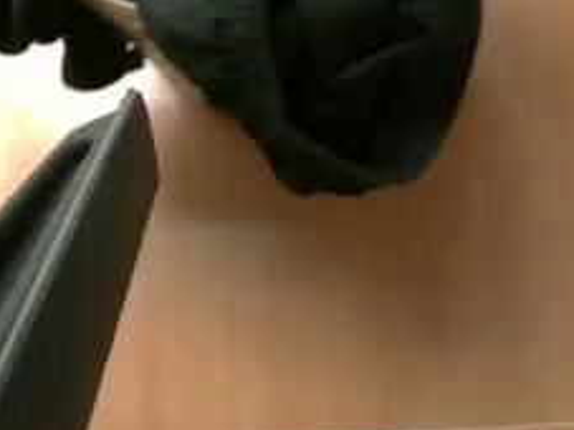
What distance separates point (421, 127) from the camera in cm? Estimated at 52.1 cm.
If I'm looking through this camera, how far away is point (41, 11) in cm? Point (41, 11) sits about 56.7 cm away.
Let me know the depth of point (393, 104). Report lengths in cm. Depth: 52.2 cm.
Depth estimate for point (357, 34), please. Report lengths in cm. The camera is 49.7 cm from point (357, 34).
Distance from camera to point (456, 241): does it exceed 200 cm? No.
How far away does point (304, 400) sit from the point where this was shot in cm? The depth is 77.7 cm.
